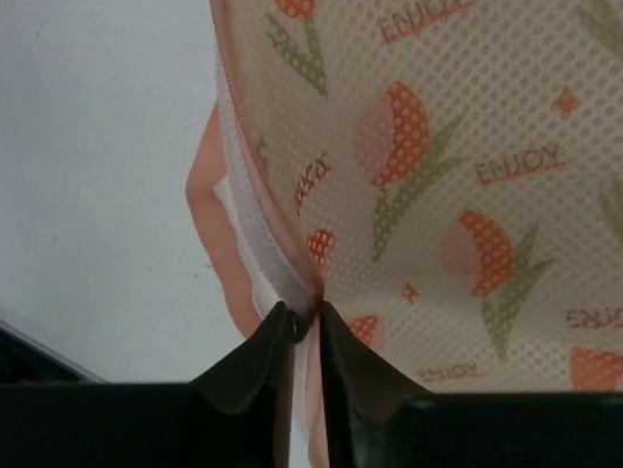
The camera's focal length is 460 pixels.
[INFO] the spot at (220, 241) camera range (millimeters): 237
[INFO] camera range to the spot at (49, 334) (millimeters): 414
[INFO] the spot at (456, 235) depth estimate (millimeters): 164
[INFO] the spot at (74, 188) to the spot at (49, 334) dist (millimeters): 206
[INFO] sensor-to-spot at (122, 379) distance (millimeters): 395
[INFO] est. distance the spot at (53, 124) to the spot at (220, 241) (millimeters): 119
[INFO] the spot at (74, 188) camera depth (millimeters): 277
[INFO] distance from camera to the spot at (12, 339) (millimeters): 427
